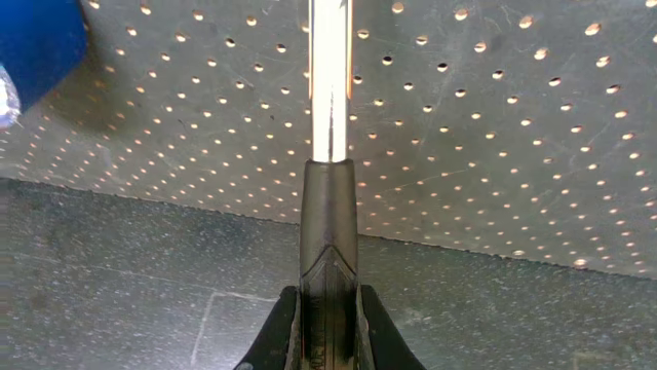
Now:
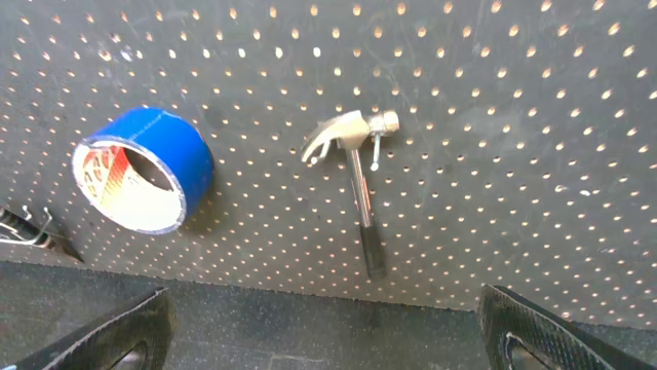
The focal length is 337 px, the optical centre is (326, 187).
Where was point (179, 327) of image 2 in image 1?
[95, 251]
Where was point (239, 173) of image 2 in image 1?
[133, 32]
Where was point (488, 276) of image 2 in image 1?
[501, 215]
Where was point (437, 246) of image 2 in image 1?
[443, 171]
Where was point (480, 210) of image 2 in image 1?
[526, 123]
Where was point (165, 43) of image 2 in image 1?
out of view
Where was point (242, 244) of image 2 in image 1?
[166, 150]
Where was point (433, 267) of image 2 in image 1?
[431, 199]
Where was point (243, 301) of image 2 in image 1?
[179, 223]
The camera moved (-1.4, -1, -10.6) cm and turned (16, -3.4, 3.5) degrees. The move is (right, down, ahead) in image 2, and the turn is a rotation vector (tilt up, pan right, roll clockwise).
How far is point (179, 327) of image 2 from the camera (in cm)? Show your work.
Same point in image 1: (95, 251)
Lens distortion: small
With the camera's turn undone = (95, 251) rotated by (-16, 3.4, -3.5) degrees = (109, 367)
Parallax in x = 109 - 179 = -70 px
Pixels from centre = 109 - 326 = -217 px
Depth = (focal length · move right - pixels from centre · move ahead) / parallax = (337 · (-1.4) - (-217) · (-10.6)) / (-70) = (-471.8 - 2300.2) / (-70) = -2772 / (-70) = 39.6 cm
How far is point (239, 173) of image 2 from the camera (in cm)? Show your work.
Same point in image 1: (133, 32)
Lens distortion: small
With the camera's turn undone = (133, 32) rotated by (-16, 3.4, -3.5) degrees = (167, 148)
Parallax in x = 167 - 239 = -72 px
Pixels from centre = 167 - 326 = -159 px
Depth = (focal length · move right - pixels from centre · move ahead) / parallax = (337 · (-1.4) - (-159) · (-10.6)) / (-72) = (-471.8 - 1685.4) / (-72) = -2157.2 / (-72) = 30.0 cm
